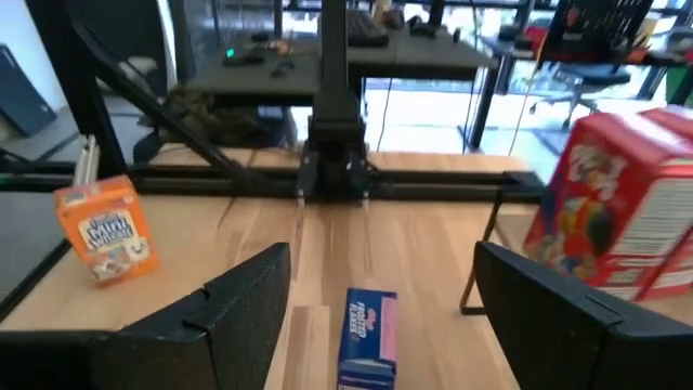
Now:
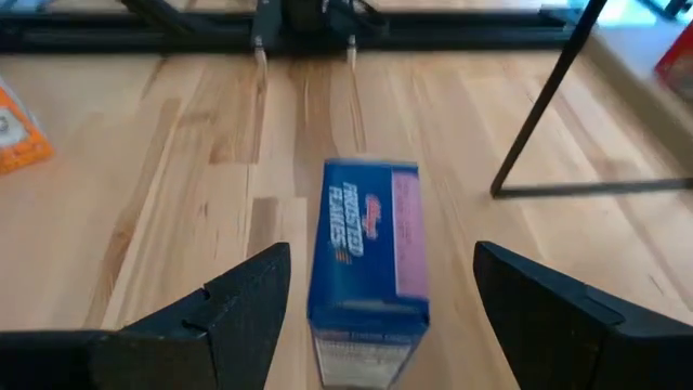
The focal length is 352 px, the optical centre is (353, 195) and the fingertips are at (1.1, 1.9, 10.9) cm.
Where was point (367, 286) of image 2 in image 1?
[366, 352]
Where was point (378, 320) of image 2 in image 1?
[370, 371]
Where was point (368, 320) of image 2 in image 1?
[365, 371]
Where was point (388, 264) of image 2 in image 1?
[377, 342]
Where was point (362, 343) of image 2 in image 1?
[361, 387]
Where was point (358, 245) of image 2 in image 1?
[363, 333]
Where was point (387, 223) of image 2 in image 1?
[378, 323]
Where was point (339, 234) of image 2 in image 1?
[354, 328]
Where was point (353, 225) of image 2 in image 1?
[361, 324]
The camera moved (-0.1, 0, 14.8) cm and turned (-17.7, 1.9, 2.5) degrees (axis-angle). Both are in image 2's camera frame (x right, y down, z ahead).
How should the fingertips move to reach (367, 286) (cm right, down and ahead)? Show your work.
Match in image 1: (366, 352)
Lens distortion: small
Corrected for the turn = (366, 352) rotated by (17.7, -1.9, -2.5) degrees = (358, 234)
Shift in y = 234 - 286 = -52 px
Pixels from centre = 234 - 195 = 39 px
Depth = (focal length · move down - pixels from centre · move ahead) / shift = (352 · 0 - 39 · 14.8) / (-52) = (0 - 577.2) / (-52) = -577.2 / (-52) = 11.1 cm
Right of the camera = (x - centre x) · depth / focal length = (367 - 353) · 11.1 / 352 = 0.4 cm
Down from the camera = (y - centre y) · depth / focal length = (286 - 195) · 11.1 / 352 = 2.9 cm
Offset = (right, down, depth) - fingertips = (0.4, 2.9, 11.1) - (1.1, 1.9, 10.9) = (-0.7, 1.0, 0.2) cm
Between the fingers? maybe
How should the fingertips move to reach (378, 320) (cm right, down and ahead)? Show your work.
Match in image 1: (370, 371)
Lens distortion: small
Corrected for the turn = (370, 371) rotated by (17.7, -1.9, -2.5) degrees = (362, 249)
Shift in y = 249 - 320 = -71 px
Pixels from centre = 249 - 195 = 54 px
Depth = (focal length · move down - pixels from centre · move ahead) / shift = (352 · 0 - 54 · 14.8) / (-71) = (0 - 799.2) / (-71) = -799.2 / (-71) = 11.3 cm
Right of the camera = (x - centre x) · depth / focal length = (378 - 353) · 11.3 / 352 = 0.8 cm
Down from the camera = (y - centre y) · depth / focal length = (320 - 195) · 11.3 / 352 = 4.0 cm
Offset = (right, down, depth) - fingertips = (0.8, 4.0, 11.3) - (1.1, 1.9, 10.9) = (-0.3, 2.1, 0.4) cm
Between the fingers? no
